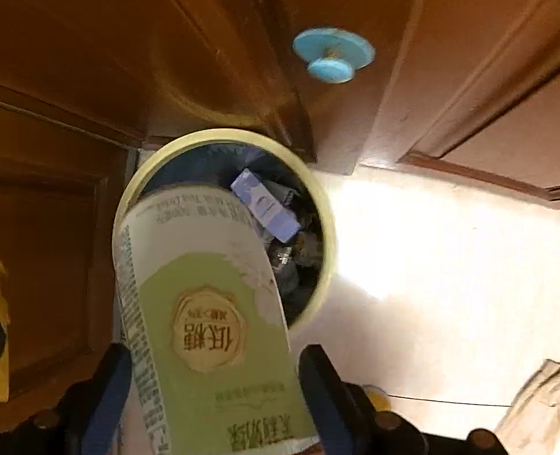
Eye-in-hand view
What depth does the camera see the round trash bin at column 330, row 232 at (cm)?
Looks like 34 centimeters.
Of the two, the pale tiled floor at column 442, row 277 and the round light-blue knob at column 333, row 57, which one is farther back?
The pale tiled floor, by depth.
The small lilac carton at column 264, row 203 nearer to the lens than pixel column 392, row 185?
yes
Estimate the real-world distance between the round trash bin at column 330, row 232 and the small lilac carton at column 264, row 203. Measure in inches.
My estimate is 6 inches.
